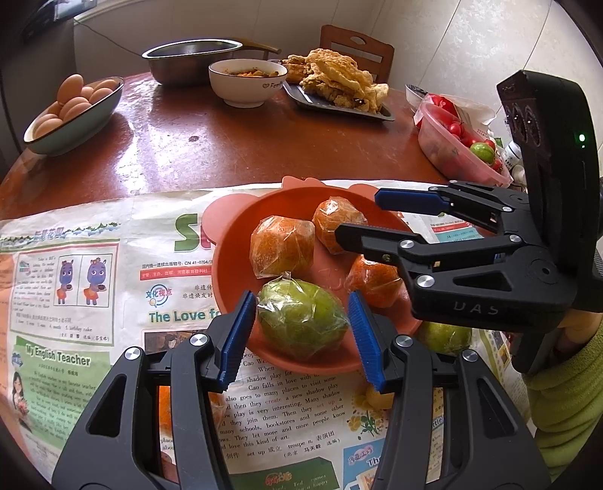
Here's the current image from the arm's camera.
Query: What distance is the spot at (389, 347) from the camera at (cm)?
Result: About 7.5 cm.
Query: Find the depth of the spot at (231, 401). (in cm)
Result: It's about 10.8 cm away.
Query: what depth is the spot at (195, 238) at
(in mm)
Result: 156 mm or so.
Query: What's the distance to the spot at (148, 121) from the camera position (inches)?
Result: I'd estimate 9.1 in.
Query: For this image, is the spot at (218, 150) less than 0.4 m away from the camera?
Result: yes
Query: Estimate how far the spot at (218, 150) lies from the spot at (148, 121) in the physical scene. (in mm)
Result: Around 133 mm.
